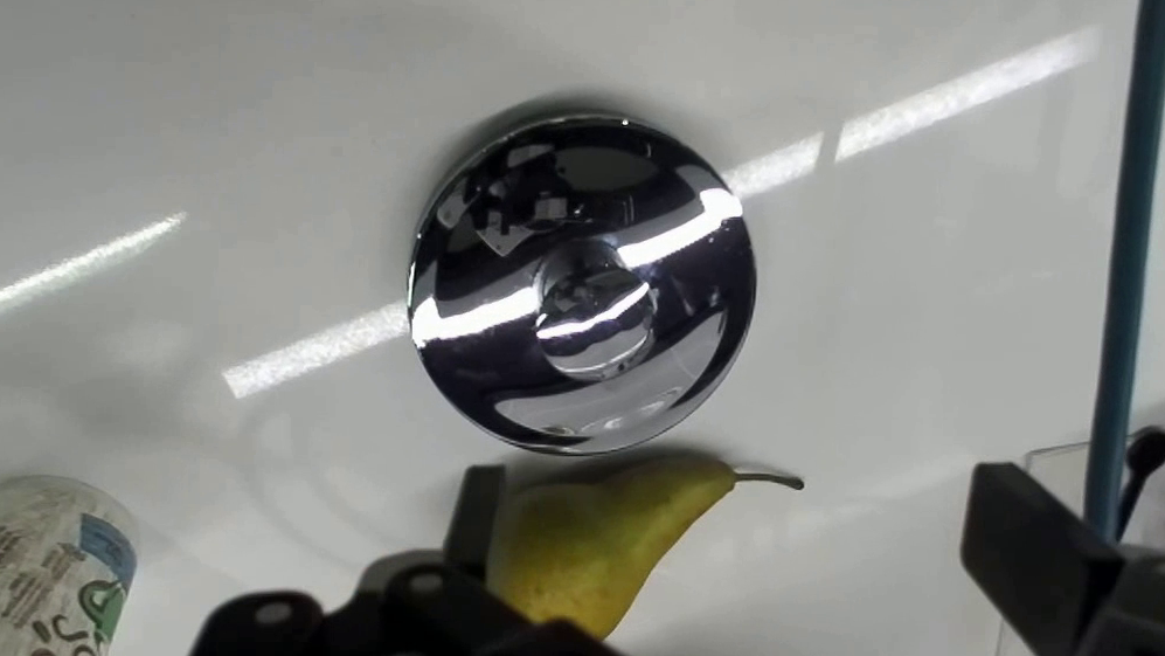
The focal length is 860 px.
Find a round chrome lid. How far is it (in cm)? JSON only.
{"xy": [581, 280], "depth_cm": 30.5}
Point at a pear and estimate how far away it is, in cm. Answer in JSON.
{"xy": [581, 539], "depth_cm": 31.2}
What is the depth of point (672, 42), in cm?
29.3
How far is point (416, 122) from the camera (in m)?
0.293
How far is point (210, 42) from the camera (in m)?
0.274
